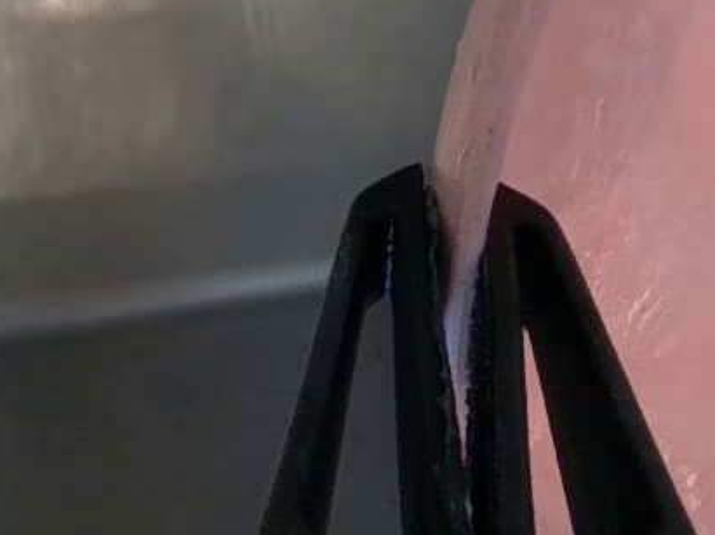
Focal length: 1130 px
From the viewpoint of this photo, pixel (103,35) is forty centimetres away.
The estimated distance from pixel (103,35) to pixel (44,521) is seventeen centimetres.
The estimated depth of pixel (11,94) from the camera is thirty-nine centimetres.
Pixel (21,134) appears at a camera distance of forty centimetres.
Pixel (44,521) is at a depth of thirty-four centimetres.
When pixel (639,244) and pixel (202,252) are compared by distance to the camera, the closer is pixel (639,244).
Seen from the camera, pixel (279,219) lies at a depth of forty-six centimetres.
